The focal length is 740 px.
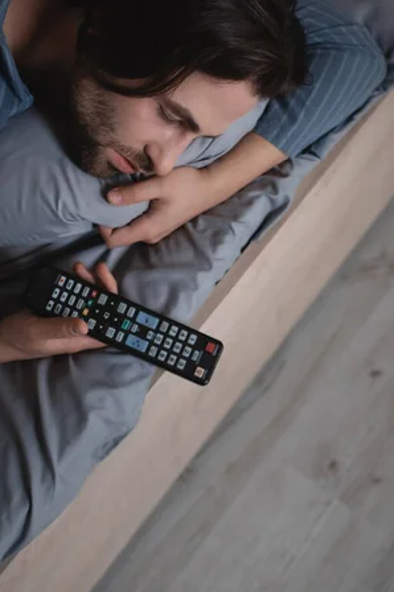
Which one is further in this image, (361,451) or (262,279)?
(361,451)

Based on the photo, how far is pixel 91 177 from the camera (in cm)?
83

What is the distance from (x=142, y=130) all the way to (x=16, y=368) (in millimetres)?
294

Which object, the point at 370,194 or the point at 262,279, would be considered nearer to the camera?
the point at 262,279

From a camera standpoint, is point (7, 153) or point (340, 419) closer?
point (7, 153)

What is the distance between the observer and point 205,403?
39.4 inches

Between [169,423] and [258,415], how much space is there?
25 cm

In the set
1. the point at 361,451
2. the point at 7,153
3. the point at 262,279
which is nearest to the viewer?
the point at 7,153

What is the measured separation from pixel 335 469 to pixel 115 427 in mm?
448

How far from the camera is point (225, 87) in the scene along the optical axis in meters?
0.79

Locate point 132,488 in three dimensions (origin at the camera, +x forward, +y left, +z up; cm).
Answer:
(94, 8, -24)

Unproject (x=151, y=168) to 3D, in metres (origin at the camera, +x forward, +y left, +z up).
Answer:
(0.84, 0.05, 0.14)

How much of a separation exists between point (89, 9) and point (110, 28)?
66 mm

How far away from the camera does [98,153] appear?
815mm

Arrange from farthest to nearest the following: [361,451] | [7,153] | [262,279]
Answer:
[361,451] > [262,279] > [7,153]

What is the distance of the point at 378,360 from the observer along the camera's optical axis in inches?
47.1

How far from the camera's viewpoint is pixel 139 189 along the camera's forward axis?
0.85 metres

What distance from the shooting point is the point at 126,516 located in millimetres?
959

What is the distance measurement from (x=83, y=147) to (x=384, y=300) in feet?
2.08

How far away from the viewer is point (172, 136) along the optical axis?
823 mm

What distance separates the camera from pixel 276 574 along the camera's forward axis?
3.46ft

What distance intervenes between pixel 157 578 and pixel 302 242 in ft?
1.69

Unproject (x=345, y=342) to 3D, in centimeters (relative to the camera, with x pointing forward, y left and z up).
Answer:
(121, -24, -8)
